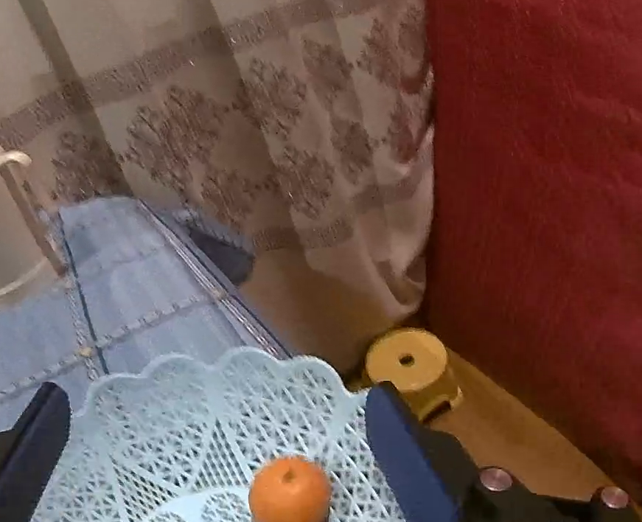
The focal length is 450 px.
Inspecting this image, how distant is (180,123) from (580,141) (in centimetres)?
69.0

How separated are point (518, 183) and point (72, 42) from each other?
2.744 ft

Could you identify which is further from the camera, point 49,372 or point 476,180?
point 476,180

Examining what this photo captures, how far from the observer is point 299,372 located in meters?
0.230

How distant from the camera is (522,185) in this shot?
84.2cm

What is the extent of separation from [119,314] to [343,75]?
0.631 meters

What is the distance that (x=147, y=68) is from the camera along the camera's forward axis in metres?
0.590

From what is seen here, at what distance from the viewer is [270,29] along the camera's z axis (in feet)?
2.234

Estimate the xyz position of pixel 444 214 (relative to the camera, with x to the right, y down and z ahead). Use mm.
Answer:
(298, -109, 1050)

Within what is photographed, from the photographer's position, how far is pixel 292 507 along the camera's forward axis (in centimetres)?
18.2

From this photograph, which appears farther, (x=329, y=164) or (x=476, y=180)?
(x=476, y=180)

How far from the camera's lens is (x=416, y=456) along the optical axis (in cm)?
8.8

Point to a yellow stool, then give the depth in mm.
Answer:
(410, 366), 1028 mm

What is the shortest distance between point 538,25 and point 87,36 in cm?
76.2

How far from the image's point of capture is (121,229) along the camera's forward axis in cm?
52.3

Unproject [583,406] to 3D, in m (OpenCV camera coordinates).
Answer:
(0.585, 0.296, 0.825)

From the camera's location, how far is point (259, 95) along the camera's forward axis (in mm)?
714

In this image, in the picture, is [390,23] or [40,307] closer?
[40,307]
